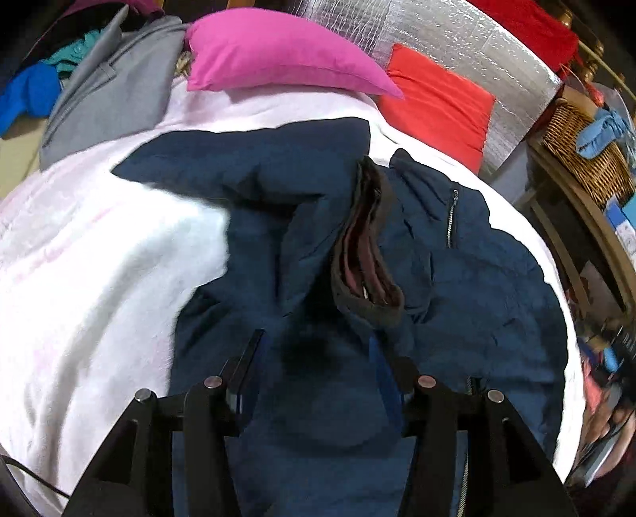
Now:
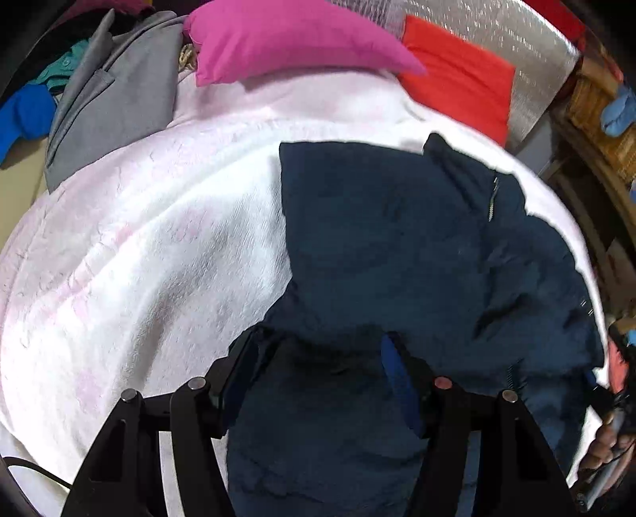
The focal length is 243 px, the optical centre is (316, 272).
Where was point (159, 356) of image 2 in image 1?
[114, 322]
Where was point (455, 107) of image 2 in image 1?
[430, 132]
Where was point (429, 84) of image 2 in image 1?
[408, 110]
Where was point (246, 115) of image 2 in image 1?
[228, 124]
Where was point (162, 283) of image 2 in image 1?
[128, 257]
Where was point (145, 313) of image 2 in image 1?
[109, 282]
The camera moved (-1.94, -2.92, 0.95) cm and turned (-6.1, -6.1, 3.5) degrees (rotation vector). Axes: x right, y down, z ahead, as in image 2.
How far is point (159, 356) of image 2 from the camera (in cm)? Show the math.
In image 1: (114, 322)
Lens distortion: too large to triangulate
Estimated depth: about 13.6 cm
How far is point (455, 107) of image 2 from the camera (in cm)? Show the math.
In image 1: (430, 132)
Lens distortion: too large to triangulate
Estimated depth: about 46.0 cm
